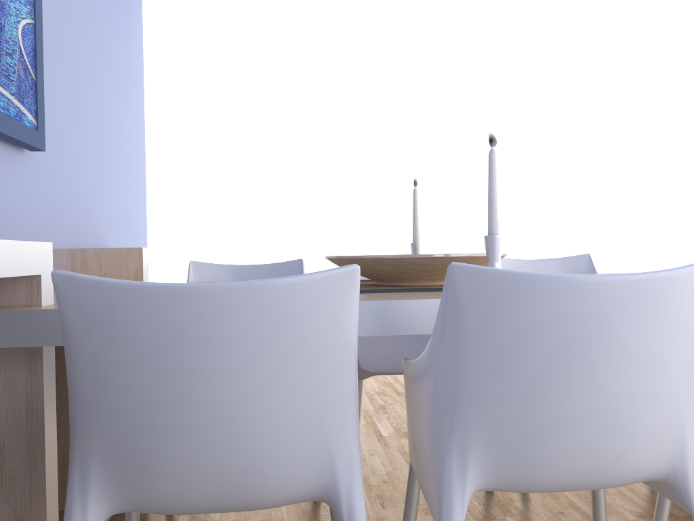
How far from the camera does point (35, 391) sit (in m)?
1.13

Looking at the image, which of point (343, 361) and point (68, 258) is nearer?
point (343, 361)

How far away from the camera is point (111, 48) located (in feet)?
10.8

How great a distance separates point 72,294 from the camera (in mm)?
837

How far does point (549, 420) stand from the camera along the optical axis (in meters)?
0.91

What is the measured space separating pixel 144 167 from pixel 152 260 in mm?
2147

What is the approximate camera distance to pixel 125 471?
0.88m

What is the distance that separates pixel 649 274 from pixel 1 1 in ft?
6.43

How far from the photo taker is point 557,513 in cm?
185

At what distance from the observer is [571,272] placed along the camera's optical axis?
2491 millimetres

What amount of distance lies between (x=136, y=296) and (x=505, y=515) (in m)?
1.48

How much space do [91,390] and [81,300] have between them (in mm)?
132

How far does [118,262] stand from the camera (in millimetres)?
1940

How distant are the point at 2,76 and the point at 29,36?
0.29 meters

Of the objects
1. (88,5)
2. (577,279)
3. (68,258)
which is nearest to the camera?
(577,279)

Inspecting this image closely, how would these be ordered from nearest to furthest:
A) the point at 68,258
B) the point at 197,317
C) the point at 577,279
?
1. the point at 197,317
2. the point at 577,279
3. the point at 68,258

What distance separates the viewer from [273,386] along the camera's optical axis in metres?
0.86

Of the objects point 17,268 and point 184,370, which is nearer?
point 184,370

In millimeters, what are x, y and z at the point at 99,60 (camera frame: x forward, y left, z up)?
(3072, 1262, 1023)

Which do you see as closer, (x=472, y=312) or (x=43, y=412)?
(x=472, y=312)

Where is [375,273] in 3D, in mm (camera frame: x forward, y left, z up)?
(1532, -72, -34)

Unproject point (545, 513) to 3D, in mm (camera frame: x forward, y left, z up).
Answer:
(1844, -610, -777)

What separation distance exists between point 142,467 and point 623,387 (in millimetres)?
723
